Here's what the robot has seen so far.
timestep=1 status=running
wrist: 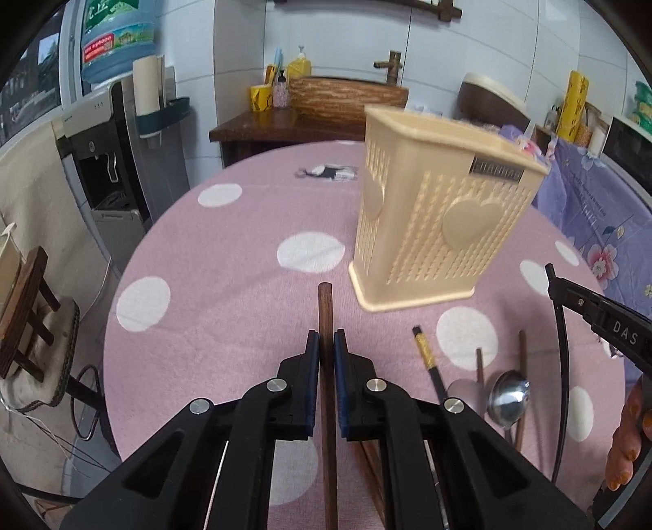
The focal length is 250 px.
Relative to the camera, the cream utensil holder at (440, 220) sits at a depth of 147 mm.
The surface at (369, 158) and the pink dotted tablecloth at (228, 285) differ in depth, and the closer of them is the surface at (369, 158).
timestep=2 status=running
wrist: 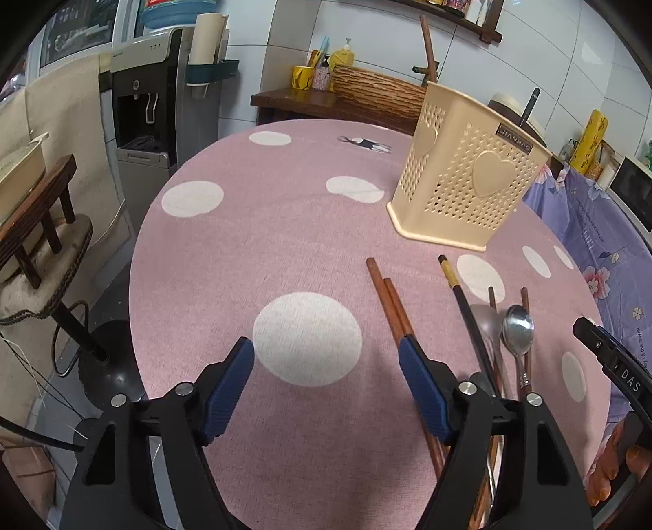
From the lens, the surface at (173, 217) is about 202 mm away.
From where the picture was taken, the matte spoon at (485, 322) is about 189 mm away.
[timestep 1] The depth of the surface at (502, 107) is 562 mm.
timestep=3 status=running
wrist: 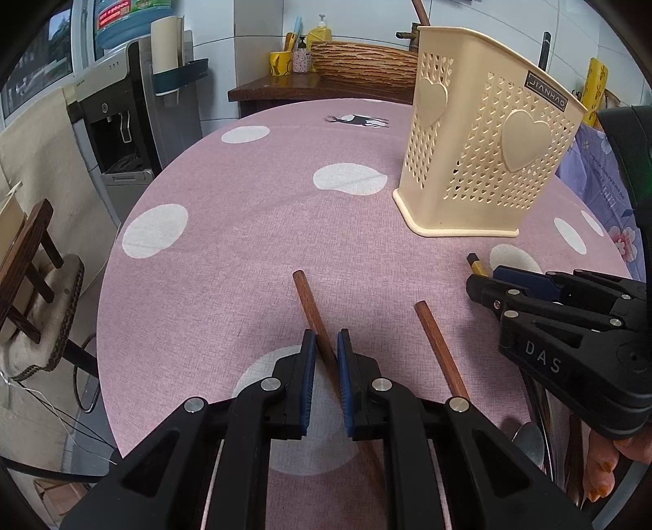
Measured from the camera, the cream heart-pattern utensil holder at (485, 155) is 127 mm away.
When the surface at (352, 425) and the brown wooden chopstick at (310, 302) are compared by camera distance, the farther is the brown wooden chopstick at (310, 302).
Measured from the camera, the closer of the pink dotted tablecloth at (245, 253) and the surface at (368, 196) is the pink dotted tablecloth at (245, 253).
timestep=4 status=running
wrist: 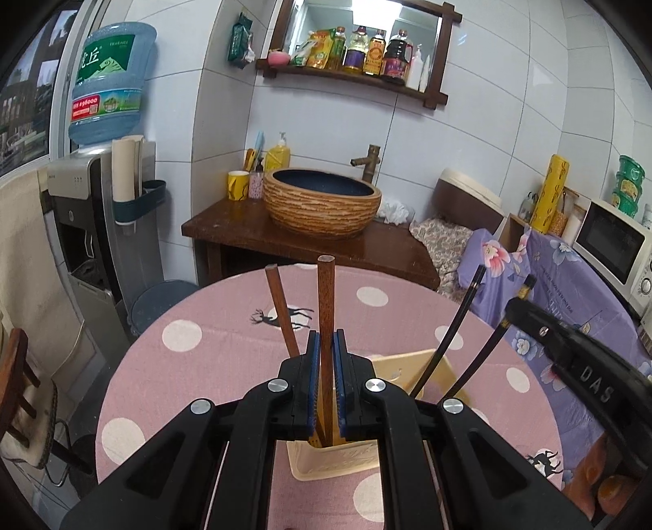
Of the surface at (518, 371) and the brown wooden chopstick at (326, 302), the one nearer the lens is the brown wooden chopstick at (326, 302).
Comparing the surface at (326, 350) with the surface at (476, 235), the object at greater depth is the surface at (476, 235).
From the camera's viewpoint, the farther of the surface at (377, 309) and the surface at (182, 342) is the surface at (377, 309).
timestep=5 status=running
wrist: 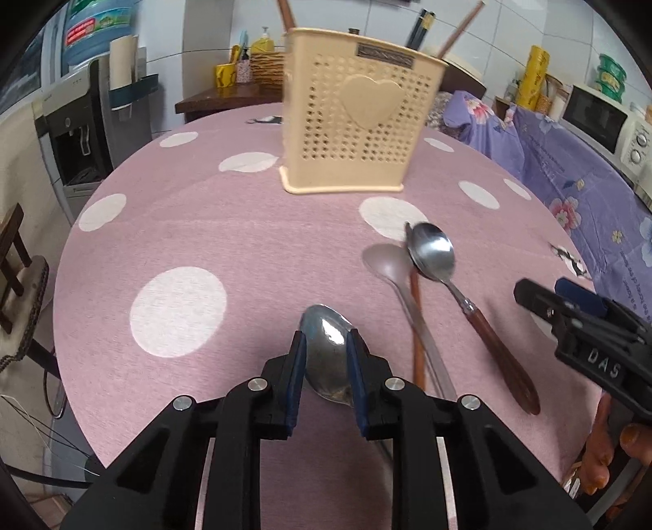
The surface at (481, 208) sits 276 mm from the camera.
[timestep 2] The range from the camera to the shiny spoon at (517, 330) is 174 mm.
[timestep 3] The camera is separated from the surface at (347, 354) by 98 mm.
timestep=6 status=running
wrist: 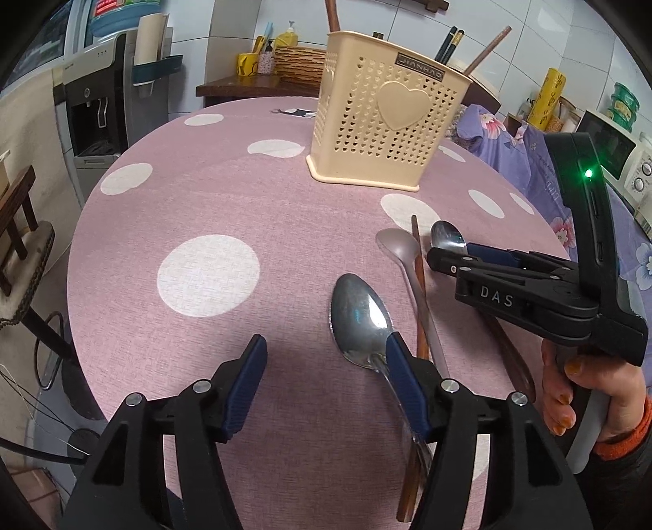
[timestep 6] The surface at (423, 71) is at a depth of 156 mm.
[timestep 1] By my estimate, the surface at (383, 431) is 62 mm from the camera.
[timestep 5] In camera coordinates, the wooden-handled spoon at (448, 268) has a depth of 173 mm.
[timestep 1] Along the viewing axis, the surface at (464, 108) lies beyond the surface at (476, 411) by 527 mm.
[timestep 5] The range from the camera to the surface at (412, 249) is 178 mm.
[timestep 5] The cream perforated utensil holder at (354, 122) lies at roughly 186 mm from the camera.
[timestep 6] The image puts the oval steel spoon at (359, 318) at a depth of 130 mm.
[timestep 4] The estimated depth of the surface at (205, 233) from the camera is 664 mm.
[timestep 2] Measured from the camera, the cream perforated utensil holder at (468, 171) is 185 mm away.
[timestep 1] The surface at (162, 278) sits 225 mm from the camera.
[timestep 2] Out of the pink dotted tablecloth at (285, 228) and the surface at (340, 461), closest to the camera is the surface at (340, 461).
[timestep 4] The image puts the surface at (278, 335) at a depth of 397 mm.
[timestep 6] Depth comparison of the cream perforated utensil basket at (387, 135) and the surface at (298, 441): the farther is the cream perforated utensil basket at (387, 135).
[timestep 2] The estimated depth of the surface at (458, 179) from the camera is 193 mm.
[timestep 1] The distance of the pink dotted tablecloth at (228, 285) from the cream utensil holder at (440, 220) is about 191 mm.
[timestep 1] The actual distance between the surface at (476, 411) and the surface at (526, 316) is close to 143 mm.
